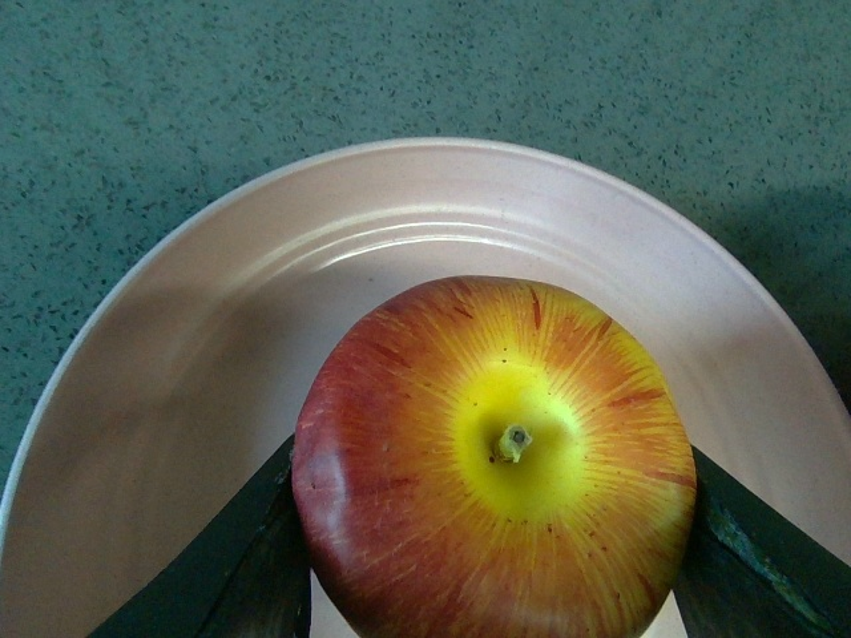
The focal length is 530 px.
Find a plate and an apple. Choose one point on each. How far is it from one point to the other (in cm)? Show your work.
Plate: at (178, 388), depth ≈ 13.3 cm
Apple: at (495, 481), depth ≈ 7.5 cm
Gap in the image plane ≈ 7.2 cm
Depth gap = 13.3 − 7.5 = 5.8 cm
Total distance = √(gap in the image plane² + depth gap²) = √(7.2² + 5.8²) = 9.2 cm
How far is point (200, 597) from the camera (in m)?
0.06
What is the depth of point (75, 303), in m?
0.15
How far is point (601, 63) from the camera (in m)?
0.22
